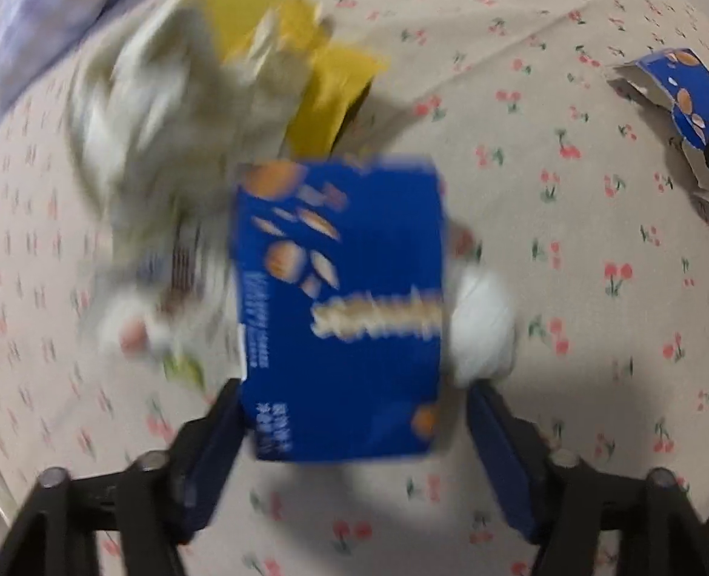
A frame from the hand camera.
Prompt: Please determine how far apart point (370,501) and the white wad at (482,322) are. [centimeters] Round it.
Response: 8 cm.

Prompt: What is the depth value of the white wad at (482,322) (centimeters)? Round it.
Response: 12 cm.

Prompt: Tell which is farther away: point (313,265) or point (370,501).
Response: Point (370,501).

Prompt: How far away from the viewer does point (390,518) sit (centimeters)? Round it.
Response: 12 cm.

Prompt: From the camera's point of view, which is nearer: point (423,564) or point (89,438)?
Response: Point (423,564).

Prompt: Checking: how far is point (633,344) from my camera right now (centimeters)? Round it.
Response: 13 cm.

